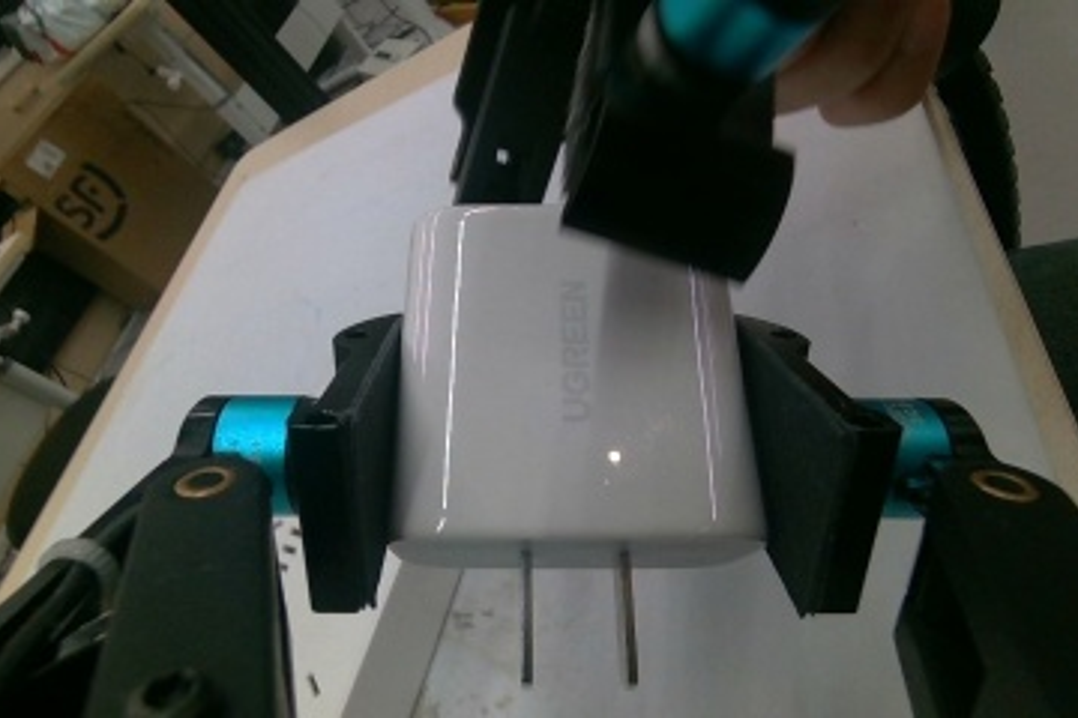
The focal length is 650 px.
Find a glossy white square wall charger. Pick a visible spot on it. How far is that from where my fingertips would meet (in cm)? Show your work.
Where the fingertips would meet: at (561, 402), depth ≈ 11.4 cm
Glossy white square wall charger: at (573, 450), depth ≈ 9.1 cm
Ahead = object depth - fingertip depth = 9.1 - 11.4 = -2.3 cm
Right of the fingertips ≈ 0.0 cm
Down from the fingertips ≈ 0.5 cm
Total distance = √(ahead² + right² + down²) = √((-2.3)² + 0.0² + 0.5²) = 2.4 cm
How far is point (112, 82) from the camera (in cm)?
241.3
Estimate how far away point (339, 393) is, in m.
0.086
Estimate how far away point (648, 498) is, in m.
0.088
